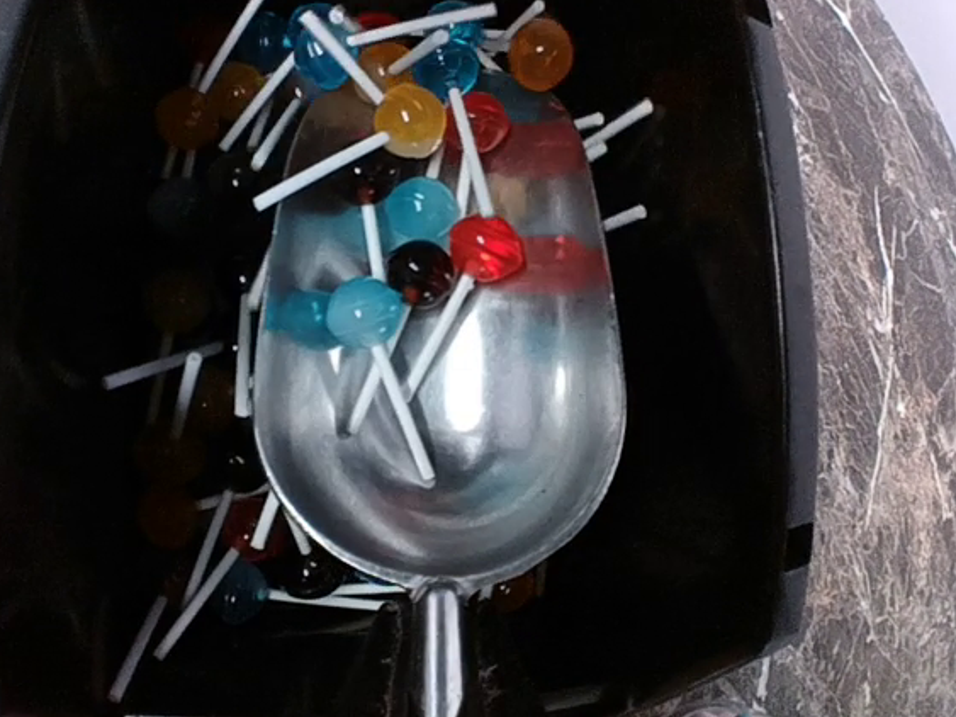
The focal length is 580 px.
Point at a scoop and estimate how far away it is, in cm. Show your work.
Location: (520, 406)
Edges: (263, 457), (624, 391)
Size in the image = √((624 - 263)² + (457 - 391)²) = 367 px
Physical size ≈ 6.4 cm
Distance from the camera = focal length · physical size / size in the image = 580 · 6.4 / 367 = 10.1 cm
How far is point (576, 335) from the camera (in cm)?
10.9
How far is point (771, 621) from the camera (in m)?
0.069
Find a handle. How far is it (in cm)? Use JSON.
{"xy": [440, 660], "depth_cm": 7.2}
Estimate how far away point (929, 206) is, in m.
0.257
